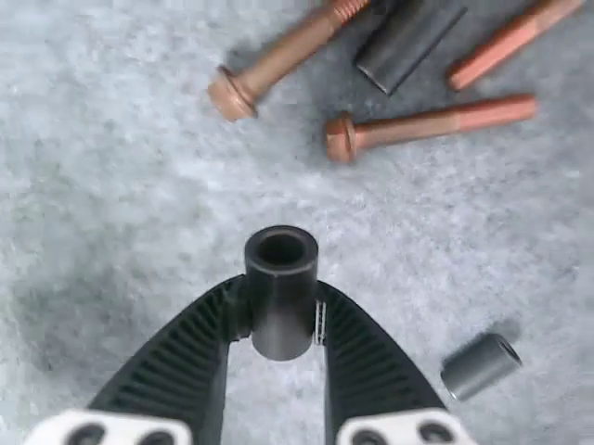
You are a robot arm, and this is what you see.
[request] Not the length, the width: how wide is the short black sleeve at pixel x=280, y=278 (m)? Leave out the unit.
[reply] 0.018
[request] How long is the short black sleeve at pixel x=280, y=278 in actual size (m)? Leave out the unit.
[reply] 0.041
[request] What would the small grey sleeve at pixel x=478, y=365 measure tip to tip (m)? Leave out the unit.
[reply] 0.035
